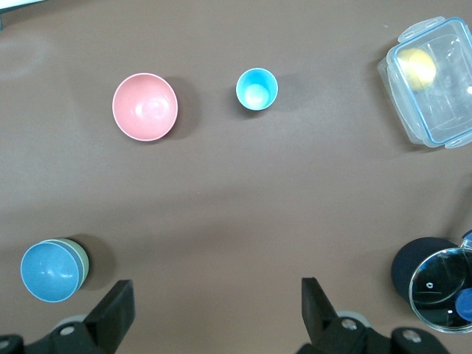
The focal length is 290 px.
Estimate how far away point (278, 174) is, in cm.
61.8
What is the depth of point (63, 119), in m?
0.639
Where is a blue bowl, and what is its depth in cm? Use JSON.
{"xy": [49, 271], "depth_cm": 64.3}
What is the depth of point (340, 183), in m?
0.611
